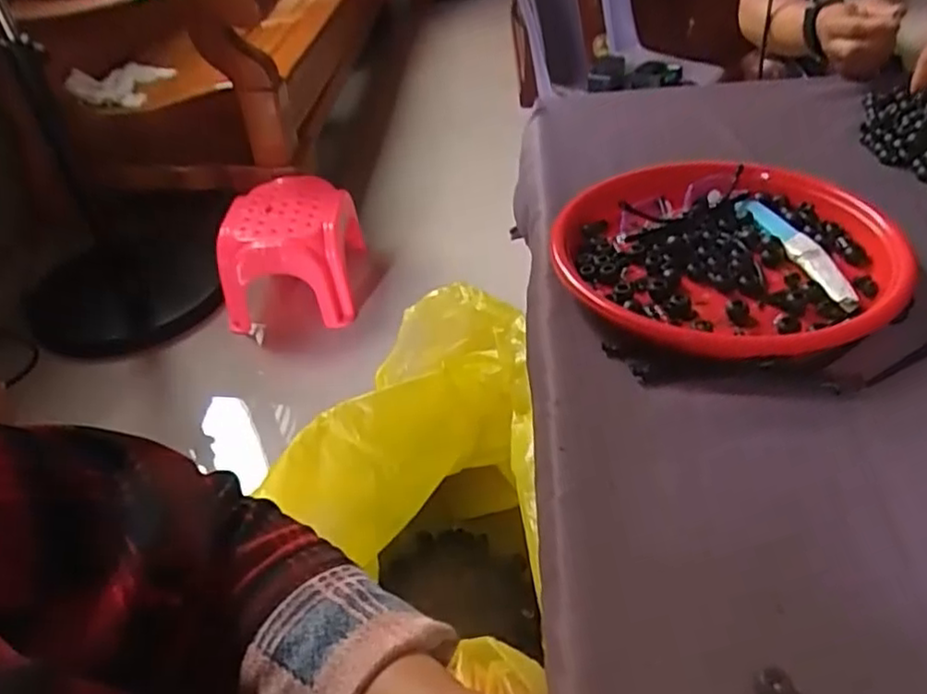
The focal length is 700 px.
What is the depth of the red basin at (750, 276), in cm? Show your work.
Opposite edges: (552, 260), (918, 262)
Physical size ≈ 28.2 cm
Apparent size = √((918 - 552)² + (262 - 260)²) = 366 px
Depth = focal length × physical size / apparent size = 700 × 28.2 / 366 = 53.9 cm
